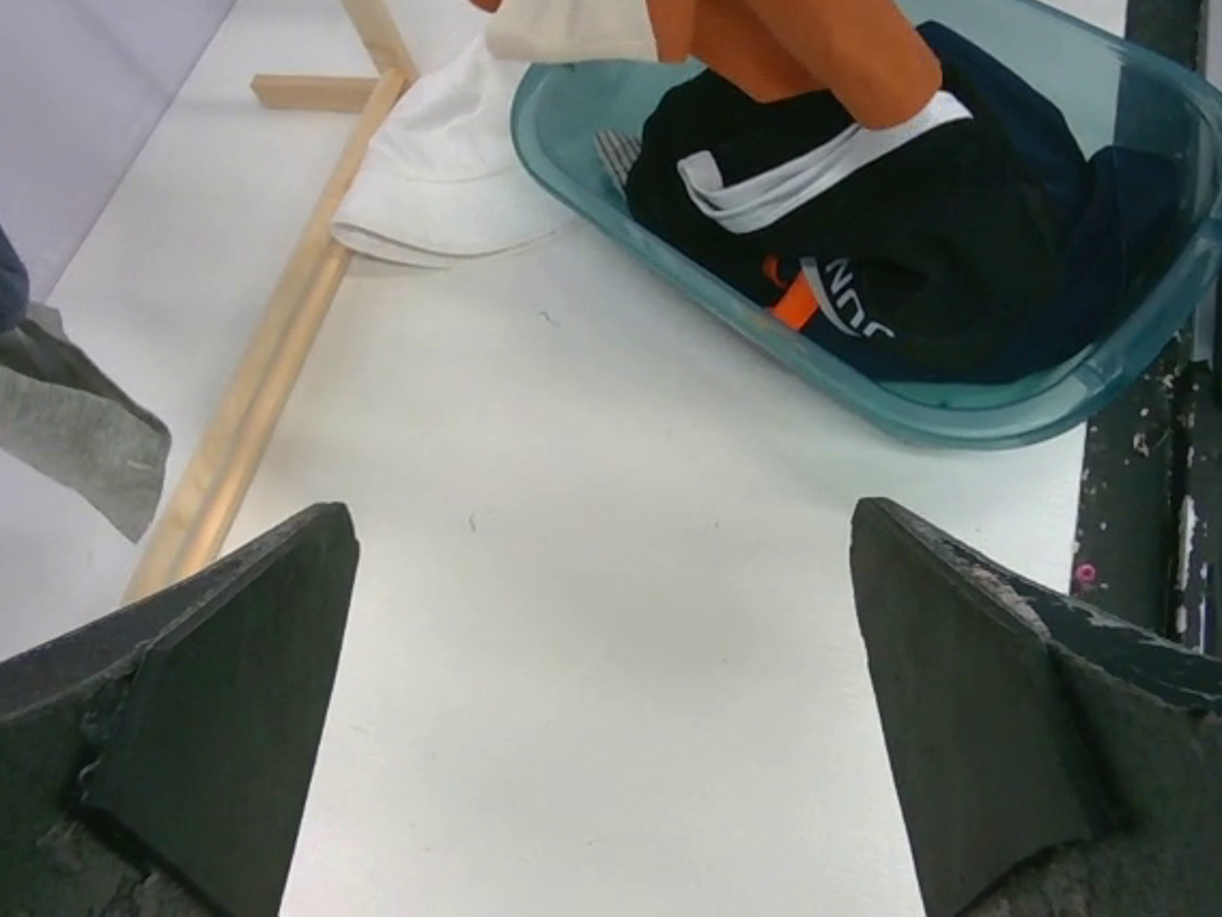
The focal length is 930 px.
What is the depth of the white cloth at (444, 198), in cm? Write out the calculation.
Real span: about 12.2 cm
Edges: (409, 90), (464, 258)
Apparent span = sqrt((464 - 409)^2 + (258 - 90)^2) = 177 px
Distance = focal length * real span / apparent span = 930 * 12.2 / 177 = 64.1 cm
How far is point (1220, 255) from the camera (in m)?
0.420
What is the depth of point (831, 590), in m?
0.466
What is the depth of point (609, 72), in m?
0.587
